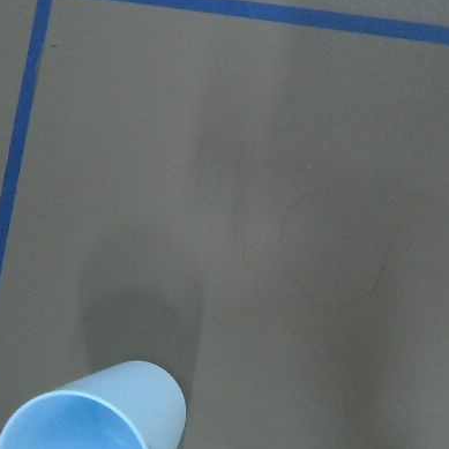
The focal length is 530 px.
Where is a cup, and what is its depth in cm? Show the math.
Location: (57, 427)
Endpoints: (10, 417), (185, 417)
Span in the image = 185 − 10 = 175 px
Real span ≈ 9.3 cm
Distance = focal length × real span / span in the image = 530 × 9.3 / 175 = 28.2 cm
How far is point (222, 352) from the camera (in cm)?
31.1
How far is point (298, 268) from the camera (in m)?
0.305
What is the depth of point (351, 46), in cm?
30.2
